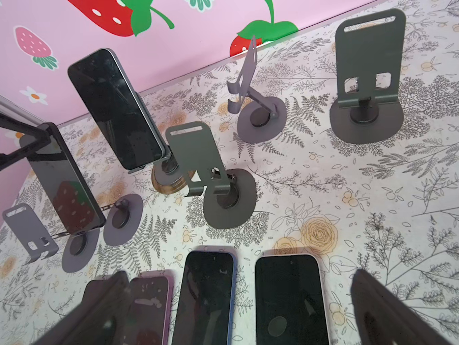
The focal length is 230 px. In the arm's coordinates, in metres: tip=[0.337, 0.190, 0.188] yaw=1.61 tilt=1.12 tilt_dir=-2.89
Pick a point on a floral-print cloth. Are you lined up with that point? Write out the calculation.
Floral-print cloth: at (438, 208)
Spot straight below the gripper: (309, 305)
Gap right in the image ≈ 0.136 m
Gap up in the image ≈ 0.071 m
Image right, in the arm's axes = (cos(yaw), sin(yaw)) = (cos(1.61), sin(1.61)) = (-0.039, 0.999)
Image up, in the arm's axes = (-sin(yaw), cos(yaw)) = (-0.999, -0.039)
Move = gap right × image right + gap up × image up = 0.136 × (-0.039, 0.999) + 0.071 × (-0.999, -0.039) = (-0.076, 0.133) m
Goal = tip + move = (0.337, 0.190) + (-0.076, 0.133) = (0.261, 0.323) m
Length of the move = √((-0.076)² + 0.133²) = 0.153 m
Lined up (within 0.02 m)? 0.153 ≥ 0.02, so no
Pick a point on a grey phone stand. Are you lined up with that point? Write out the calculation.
Grey phone stand: at (367, 115)
Spot straight below the gripper: (309, 305)
Gap right in the image ≈ 0.107 m
Gap up in the image ≈ 0.188 m
Image right, in the arm's axes = (cos(yaw), sin(yaw)) = (cos(1.61), sin(1.61)) = (-0.039, 0.999)
Image up, in the arm's axes = (-sin(yaw), cos(yaw)) = (-0.999, -0.039)
Move = gap right × image right + gap up × image up = 0.107 × (-0.039, 0.999) + 0.188 × (-0.999, -0.039) = (-0.192, 0.100) m
Goal = tip + move = (0.337, 0.190) + (-0.192, 0.100) = (0.145, 0.290) m
Length of the move = √((-0.192)² + 0.100²) = 0.216 m
Lined up (within 0.02 m)? 0.216 ≥ 0.02, so no
